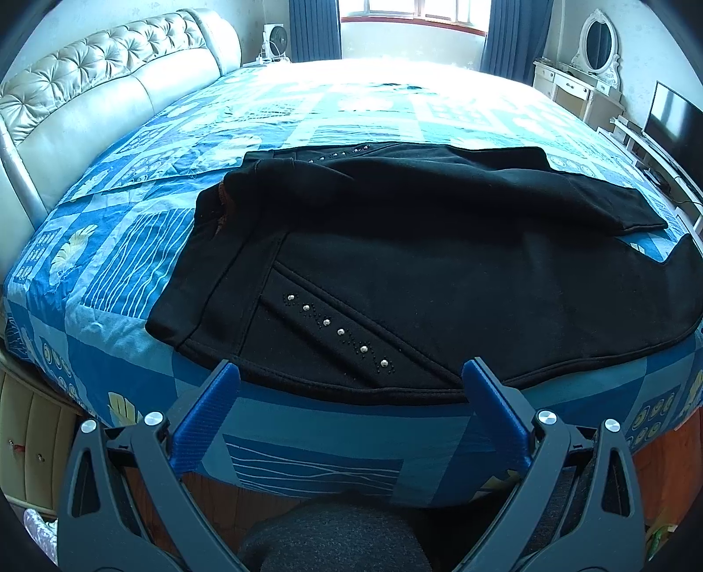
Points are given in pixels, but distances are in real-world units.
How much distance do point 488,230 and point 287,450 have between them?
25.5 cm

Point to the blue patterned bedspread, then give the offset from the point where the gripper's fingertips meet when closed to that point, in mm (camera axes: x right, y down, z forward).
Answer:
(307, 118), offset (-85, -360, 326)

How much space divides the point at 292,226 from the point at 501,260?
184 mm

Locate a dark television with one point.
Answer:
[675,123]

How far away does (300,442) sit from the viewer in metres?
0.17

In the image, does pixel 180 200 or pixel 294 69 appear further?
pixel 294 69

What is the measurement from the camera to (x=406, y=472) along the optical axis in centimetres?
17.2

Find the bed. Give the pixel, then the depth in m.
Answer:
(131,246), 0.253 m

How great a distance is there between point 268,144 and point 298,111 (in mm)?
180

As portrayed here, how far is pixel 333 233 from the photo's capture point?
224 millimetres

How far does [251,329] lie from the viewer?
174mm

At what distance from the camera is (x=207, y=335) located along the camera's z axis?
170 millimetres

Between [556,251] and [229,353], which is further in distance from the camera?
[556,251]

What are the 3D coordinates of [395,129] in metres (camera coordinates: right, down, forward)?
(0.076, -0.262, 0.402)

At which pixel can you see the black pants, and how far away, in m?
(418, 273), 0.198 m

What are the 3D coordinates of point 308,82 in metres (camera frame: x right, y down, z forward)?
(-0.143, -0.681, 0.719)

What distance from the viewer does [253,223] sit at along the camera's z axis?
0.24 m

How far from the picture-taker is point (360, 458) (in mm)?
170

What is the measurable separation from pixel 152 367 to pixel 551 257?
37.0cm

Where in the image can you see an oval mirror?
(599, 42)

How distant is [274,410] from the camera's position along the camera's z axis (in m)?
0.17

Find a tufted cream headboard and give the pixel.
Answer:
[101,88]

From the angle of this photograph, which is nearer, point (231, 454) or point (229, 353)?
point (229, 353)
